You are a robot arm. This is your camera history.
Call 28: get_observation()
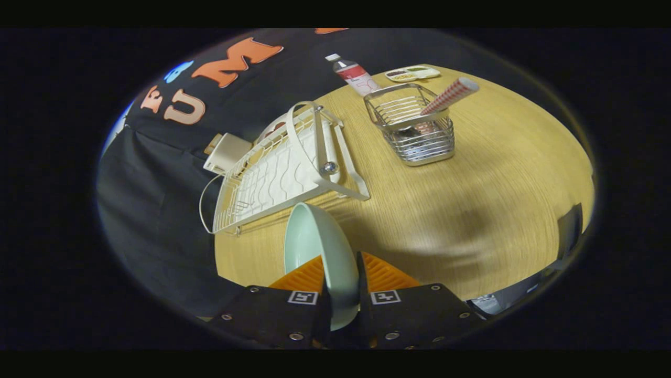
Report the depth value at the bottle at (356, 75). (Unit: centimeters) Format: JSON {"estimate_cm": 28.8}
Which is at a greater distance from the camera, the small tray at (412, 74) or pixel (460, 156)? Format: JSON {"estimate": "small tray at (412, 74)"}
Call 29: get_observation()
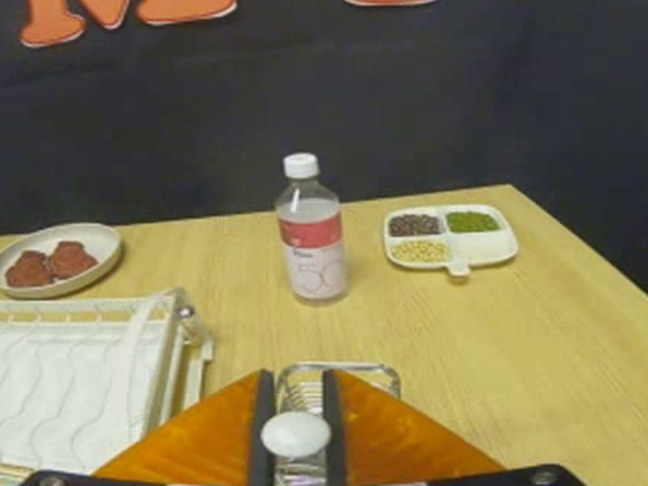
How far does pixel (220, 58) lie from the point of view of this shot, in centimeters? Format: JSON {"estimate_cm": 64.4}
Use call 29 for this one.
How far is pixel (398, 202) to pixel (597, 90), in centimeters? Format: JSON {"estimate_cm": 39.6}
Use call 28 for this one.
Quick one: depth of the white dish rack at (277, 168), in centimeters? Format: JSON {"estimate_cm": 41.2}
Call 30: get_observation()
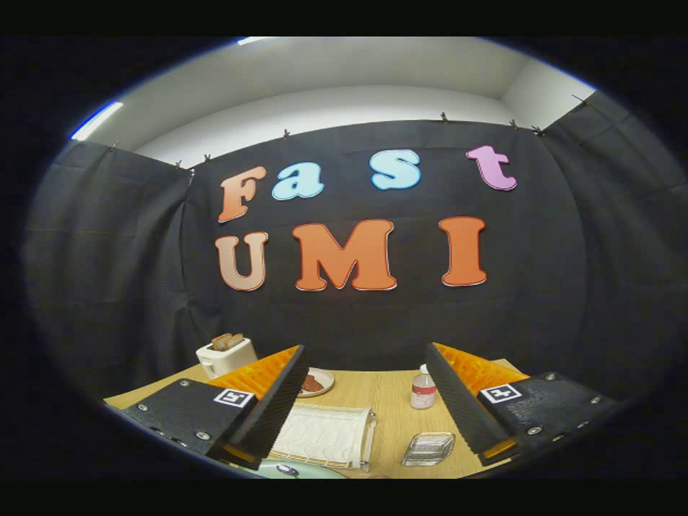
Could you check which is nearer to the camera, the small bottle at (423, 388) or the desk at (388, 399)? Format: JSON {"estimate": "small bottle"}
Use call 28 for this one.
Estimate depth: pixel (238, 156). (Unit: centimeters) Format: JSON {"estimate_cm": 56.8}
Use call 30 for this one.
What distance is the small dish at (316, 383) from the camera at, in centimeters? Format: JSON {"estimate_cm": 64.8}
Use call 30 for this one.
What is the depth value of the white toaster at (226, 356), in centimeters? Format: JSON {"estimate_cm": 56.4}
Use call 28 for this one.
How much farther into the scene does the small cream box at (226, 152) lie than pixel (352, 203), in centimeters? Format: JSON {"estimate_cm": 25.9}
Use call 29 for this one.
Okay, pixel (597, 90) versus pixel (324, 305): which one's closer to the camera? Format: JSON {"estimate": "pixel (324, 305)"}
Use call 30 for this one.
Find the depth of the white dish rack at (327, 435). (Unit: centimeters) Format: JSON {"estimate_cm": 38.0}
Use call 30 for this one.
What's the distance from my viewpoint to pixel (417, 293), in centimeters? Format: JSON {"estimate_cm": 70.3}
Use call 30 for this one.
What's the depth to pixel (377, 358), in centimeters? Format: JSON {"estimate_cm": 72.6}
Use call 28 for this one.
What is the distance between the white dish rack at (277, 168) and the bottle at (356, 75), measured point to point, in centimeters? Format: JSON {"estimate_cm": 32.1}
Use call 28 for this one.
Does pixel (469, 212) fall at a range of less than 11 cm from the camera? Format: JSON {"estimate": false}
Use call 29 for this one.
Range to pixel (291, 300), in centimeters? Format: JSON {"estimate_cm": 52.8}
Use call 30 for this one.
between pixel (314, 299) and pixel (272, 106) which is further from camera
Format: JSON {"estimate": "pixel (272, 106)"}
